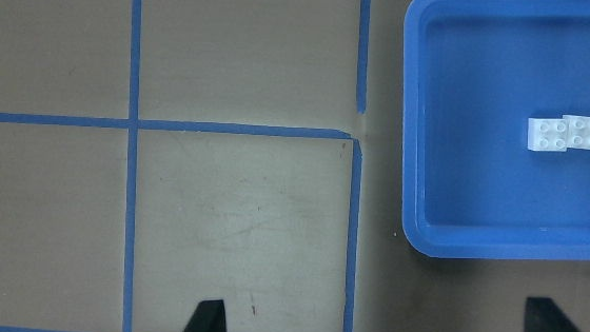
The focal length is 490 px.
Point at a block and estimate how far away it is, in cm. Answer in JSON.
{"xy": [546, 136], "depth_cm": 48.2}
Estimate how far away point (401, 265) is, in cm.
51.9
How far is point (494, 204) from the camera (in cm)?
51.0
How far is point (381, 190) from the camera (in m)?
0.515
